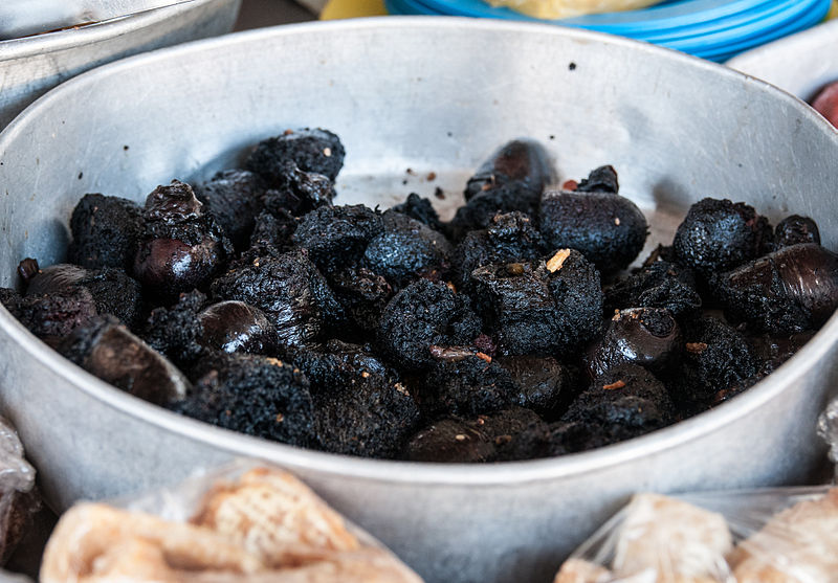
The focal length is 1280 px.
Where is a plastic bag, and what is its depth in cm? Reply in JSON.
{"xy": [217, 535], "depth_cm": 55.7}
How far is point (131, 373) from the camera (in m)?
0.648
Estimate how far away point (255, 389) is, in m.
0.659
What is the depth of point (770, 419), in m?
0.642
